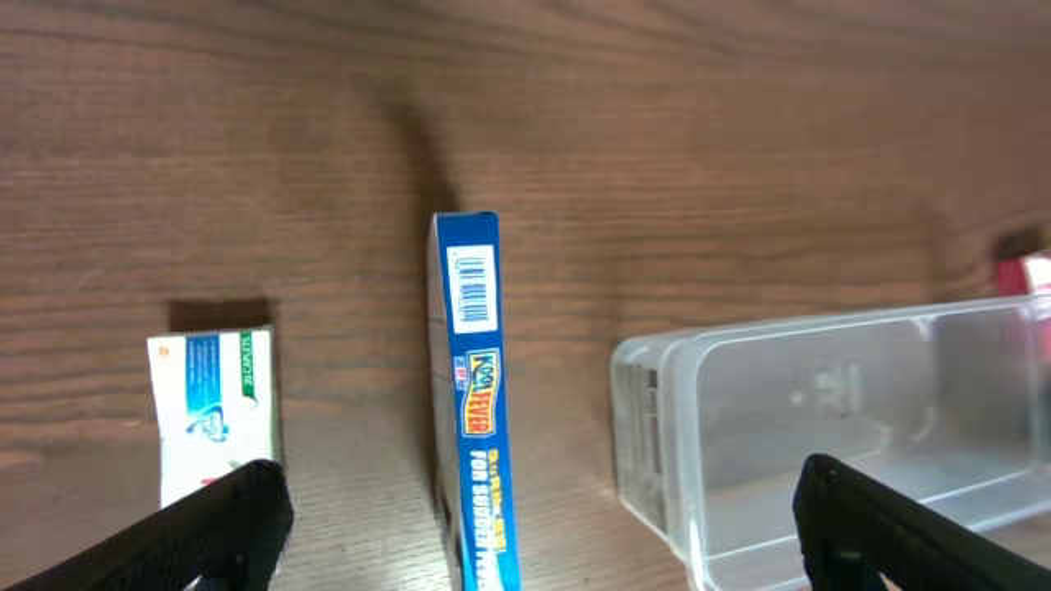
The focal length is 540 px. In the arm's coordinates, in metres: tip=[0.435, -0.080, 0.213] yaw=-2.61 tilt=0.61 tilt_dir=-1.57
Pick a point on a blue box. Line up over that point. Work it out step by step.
Blue box: pixel (468, 384)
Going straight down, the gripper lands at: (398, 375)
Offset right in the picture ~ 0.017 m
Offset up in the picture ~ 0.005 m
Picture right, in the arm's axes = (cos(yaw), sin(yaw)) = (cos(-2.61), sin(-2.61)) = (-0.862, -0.507)
Picture up, in the arm's axes = (-sin(yaw), cos(yaw)) = (0.507, -0.862)
Move = offset right * picture right + offset up * picture up = 0.017 * (-0.862, -0.507) + 0.005 * (0.507, -0.862) = (-0.012, -0.013) m
Target = tip + move = (0.435, -0.080) + (-0.012, -0.013) = (0.423, -0.093) m
Length of the move = sqrt((-0.012)**2 + (-0.013)**2) = 0.018 m
Lined up before the move (within 0.02 m)? 0.018 < 0.02, so yes
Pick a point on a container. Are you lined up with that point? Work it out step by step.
Container: pixel (899, 391)
Going straight down, the gripper lands at: (398, 375)
Offset right in the picture ~ 0.389 m
Offset up in the picture ~ -0.019 m
Picture right, in the arm's axes = (cos(yaw), sin(yaw)) = (cos(-2.61), sin(-2.61)) = (-0.862, -0.507)
Picture up, in the arm's axes = (-sin(yaw), cos(yaw)) = (0.507, -0.862)
Move = offset right * picture right + offset up * picture up = 0.389 * (-0.862, -0.507) + (-0.019) * (0.507, -0.862) = (-0.345, -0.181) m
Target = tip + move = (0.435, -0.080) + (-0.345, -0.181) = (0.090, -0.261) m
Length of the move = sqrt((-0.345)**2 + (-0.181)**2) = 0.390 m
Lined up (within 0.02 m)? 0.390 >= 0.02, so no
